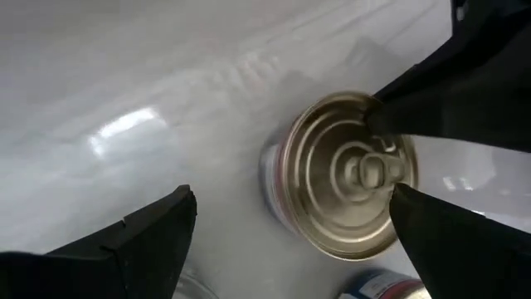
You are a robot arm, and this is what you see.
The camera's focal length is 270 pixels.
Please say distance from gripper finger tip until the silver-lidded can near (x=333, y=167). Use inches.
1.6 in
